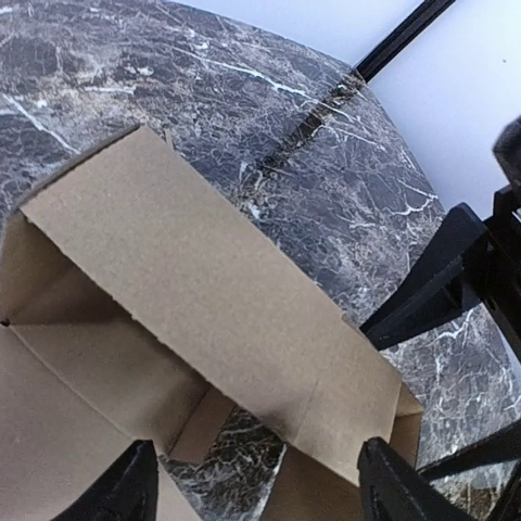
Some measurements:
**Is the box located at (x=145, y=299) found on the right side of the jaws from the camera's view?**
Nope

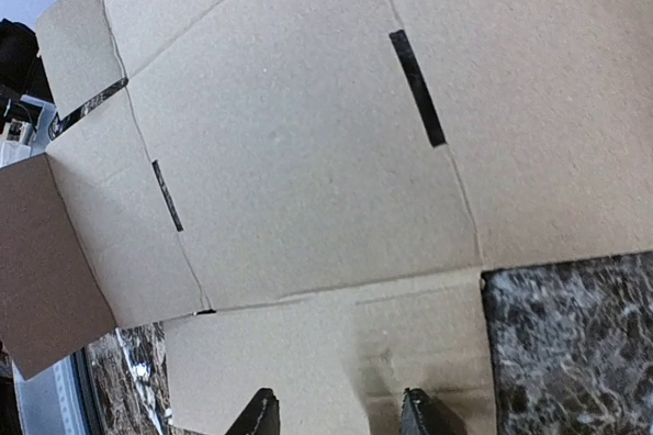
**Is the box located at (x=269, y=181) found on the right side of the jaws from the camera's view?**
Nope

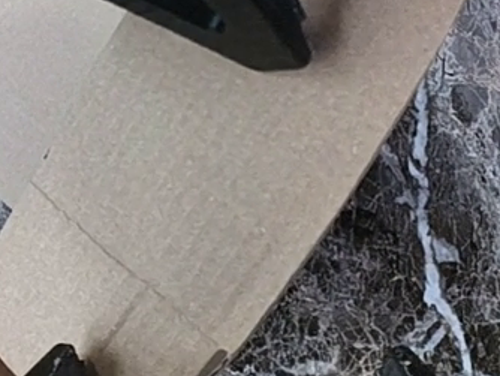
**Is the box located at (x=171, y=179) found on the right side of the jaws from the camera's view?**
Nope

